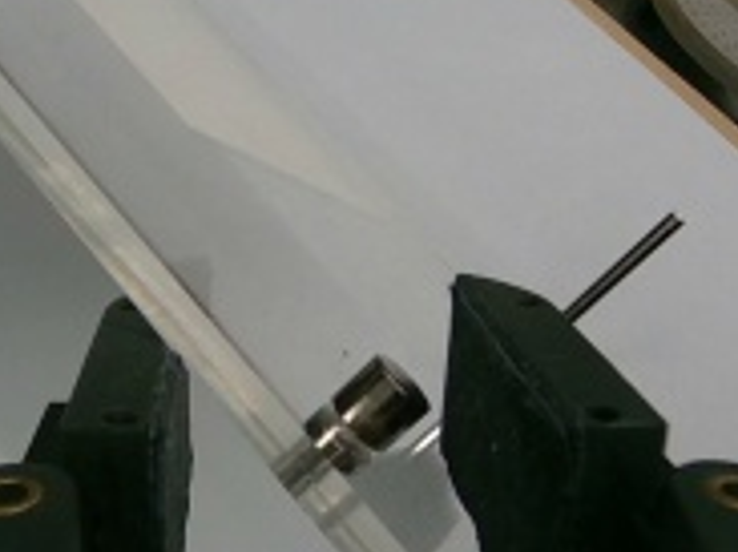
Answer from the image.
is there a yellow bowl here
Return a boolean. False
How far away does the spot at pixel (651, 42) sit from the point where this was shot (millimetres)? 1961
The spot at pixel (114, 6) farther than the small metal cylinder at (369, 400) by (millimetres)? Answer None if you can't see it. 241
